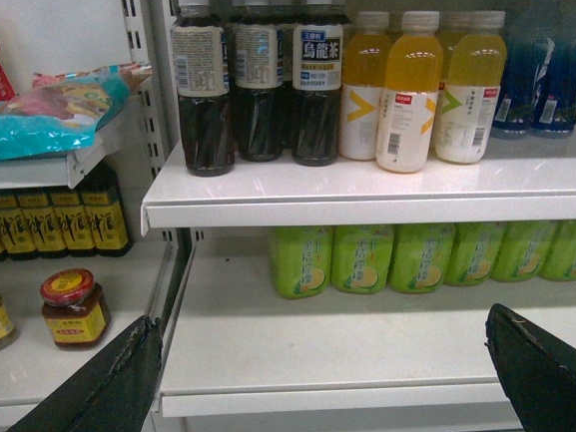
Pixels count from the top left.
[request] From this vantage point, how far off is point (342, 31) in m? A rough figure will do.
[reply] 0.50 m
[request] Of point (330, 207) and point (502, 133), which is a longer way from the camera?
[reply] point (502, 133)
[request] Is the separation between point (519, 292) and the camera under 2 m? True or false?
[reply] true
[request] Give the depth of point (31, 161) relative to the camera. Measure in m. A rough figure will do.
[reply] 0.42 m
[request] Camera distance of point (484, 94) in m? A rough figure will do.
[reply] 0.51 m
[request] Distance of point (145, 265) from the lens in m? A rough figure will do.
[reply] 0.80 m
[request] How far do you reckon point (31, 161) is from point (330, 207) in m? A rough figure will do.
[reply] 0.32 m
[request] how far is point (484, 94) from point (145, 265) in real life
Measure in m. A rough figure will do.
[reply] 0.66 m
